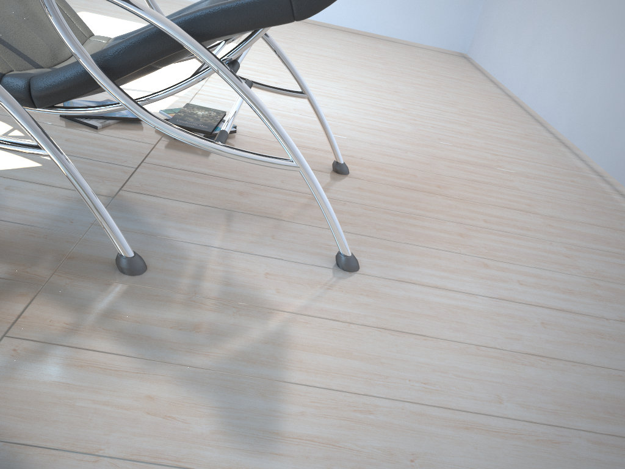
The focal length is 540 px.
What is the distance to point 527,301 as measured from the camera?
171 centimetres

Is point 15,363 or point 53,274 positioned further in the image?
point 53,274

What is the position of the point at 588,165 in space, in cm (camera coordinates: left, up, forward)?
(-164, 41, 322)

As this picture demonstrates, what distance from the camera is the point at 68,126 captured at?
217cm

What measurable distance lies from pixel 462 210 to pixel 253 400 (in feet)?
4.60

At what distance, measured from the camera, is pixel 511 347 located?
148cm

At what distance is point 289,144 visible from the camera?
1476mm

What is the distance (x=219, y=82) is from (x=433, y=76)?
2.24m

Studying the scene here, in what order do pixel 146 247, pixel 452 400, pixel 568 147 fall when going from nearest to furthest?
pixel 452 400 → pixel 146 247 → pixel 568 147

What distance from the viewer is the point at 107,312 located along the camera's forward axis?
1274mm

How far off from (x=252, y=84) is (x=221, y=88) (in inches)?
38.4

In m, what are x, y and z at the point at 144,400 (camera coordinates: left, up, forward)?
(0.33, -0.33, 1.08)

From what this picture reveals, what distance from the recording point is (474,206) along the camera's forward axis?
2304mm

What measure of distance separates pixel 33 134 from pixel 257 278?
0.66 meters

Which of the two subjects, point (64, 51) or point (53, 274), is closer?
point (53, 274)

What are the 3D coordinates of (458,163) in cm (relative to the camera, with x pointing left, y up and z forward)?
(-74, 36, 276)

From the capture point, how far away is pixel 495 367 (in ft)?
4.56

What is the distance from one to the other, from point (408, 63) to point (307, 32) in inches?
43.5

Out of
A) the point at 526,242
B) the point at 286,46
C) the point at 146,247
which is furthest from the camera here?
the point at 286,46

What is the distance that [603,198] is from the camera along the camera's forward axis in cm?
274

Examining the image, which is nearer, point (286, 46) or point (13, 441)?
point (13, 441)

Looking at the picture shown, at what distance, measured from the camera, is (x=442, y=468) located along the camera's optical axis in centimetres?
108

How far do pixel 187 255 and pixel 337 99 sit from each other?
209cm
